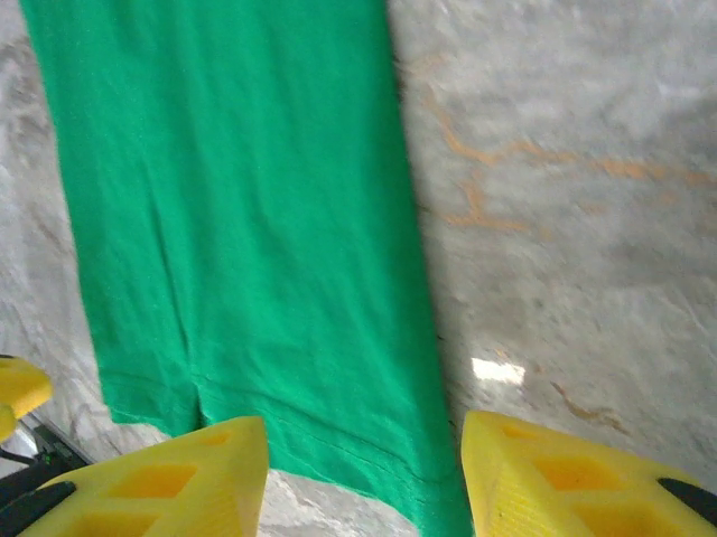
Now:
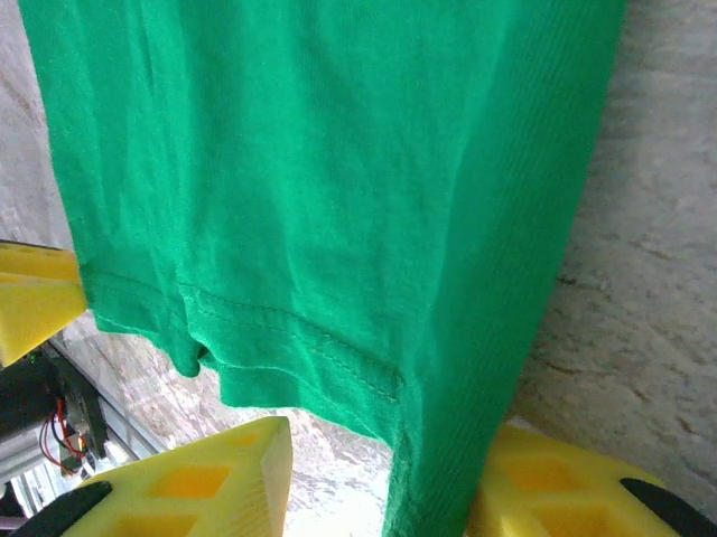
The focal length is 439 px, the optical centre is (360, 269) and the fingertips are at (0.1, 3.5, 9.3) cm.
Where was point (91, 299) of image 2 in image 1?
[107, 396]
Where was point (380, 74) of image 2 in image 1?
[297, 236]
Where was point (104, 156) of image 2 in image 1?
[120, 282]
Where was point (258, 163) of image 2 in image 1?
[233, 289]
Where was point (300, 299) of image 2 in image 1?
[266, 381]
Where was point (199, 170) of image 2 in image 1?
[197, 295]
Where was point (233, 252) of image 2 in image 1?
[223, 350]
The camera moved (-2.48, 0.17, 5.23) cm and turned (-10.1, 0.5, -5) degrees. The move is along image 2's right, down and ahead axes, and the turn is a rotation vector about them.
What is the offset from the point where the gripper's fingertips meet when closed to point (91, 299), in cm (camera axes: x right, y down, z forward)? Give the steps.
In image 1: (107, 396)
Lens distortion: small, but the shift is too small to rely on once the turn is undone
Estimated depth ≈ 21.0 cm
Right of the camera = (x − centre x) × depth / focal length = (91 − 360) × 21.0 / 439 = -12.9 cm
Down from the camera = (y − centre y) × depth / focal length = (299 − 269) × 21.0 / 439 = 1.4 cm
Offset = (right, down, depth) − fingertips = (-12.9, 1.4, 21.0) − (0.1, 3.5, 9.3) = (-13.0, -2.1, 11.7) cm
Would closing now pinch that exact spot? no
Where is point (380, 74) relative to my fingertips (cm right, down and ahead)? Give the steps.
In image 1: (297, 236)
Lens distortion: small
Without the rotation = (297, 236) rotated by (10.1, -0.5, 5) degrees = (298, 150)
Disparity in x = 298 − 380 = -82 px
Pixels from centre = 298 − 360 = -62 px
Depth = (focal length × move right − pixels from centre × move ahead) / disparity = (439 × (-2.48) − (-62) × 5.23) / (-82) = (-1088.72 − (-324.26)) / (-82) = -764.46 / (-82) = 9.3 cm
Right of the camera = (x − centre x) × depth / focal length = (380 − 360) × 9.3 / 439 = 0.4 cm
Down from the camera = (y − centre y) × depth / focal length = (74 − 269) × 9.3 / 439 = -4.1 cm
Offset = (right, down, depth) − fingertips = (0.4, -4.1, 9.3) − (0.1, 3.5, 9.3) = (0.3, -7.6, 0.0) cm
Would closing now pinch that exact spot? no
